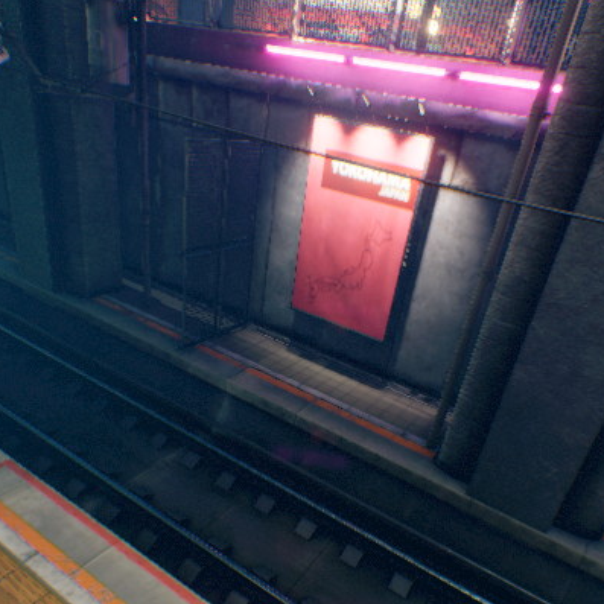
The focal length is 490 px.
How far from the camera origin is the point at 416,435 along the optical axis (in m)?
10.1

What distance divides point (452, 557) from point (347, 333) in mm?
5894

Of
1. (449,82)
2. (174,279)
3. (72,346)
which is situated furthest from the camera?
(174,279)

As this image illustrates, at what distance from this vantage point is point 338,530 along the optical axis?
874cm

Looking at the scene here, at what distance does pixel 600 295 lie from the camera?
6.73 meters

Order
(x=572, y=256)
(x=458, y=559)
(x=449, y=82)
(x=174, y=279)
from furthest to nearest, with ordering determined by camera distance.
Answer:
(x=174, y=279) → (x=449, y=82) → (x=458, y=559) → (x=572, y=256)

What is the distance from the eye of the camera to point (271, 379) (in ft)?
38.2

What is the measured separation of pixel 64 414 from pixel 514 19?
12398 millimetres

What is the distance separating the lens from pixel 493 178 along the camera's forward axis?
978cm

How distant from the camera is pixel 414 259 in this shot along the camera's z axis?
36.4 feet

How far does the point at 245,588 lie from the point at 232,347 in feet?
21.6

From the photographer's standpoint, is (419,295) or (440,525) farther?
(419,295)

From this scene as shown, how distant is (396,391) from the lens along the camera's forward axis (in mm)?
11828

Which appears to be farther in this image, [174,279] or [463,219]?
[174,279]

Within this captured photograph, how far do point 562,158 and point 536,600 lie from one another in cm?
724

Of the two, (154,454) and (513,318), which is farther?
(154,454)

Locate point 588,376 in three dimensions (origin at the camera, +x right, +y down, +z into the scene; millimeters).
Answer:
(4331, 1141, 7003)

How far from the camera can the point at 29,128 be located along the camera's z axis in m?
13.3

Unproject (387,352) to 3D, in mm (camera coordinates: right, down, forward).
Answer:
(2158, 1309, 11991)

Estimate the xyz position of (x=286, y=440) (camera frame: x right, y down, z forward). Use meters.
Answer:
(-0.32, 3.15, 10.64)

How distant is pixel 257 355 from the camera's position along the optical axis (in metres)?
12.7

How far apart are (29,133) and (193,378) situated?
7346 mm

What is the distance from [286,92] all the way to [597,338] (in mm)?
8512
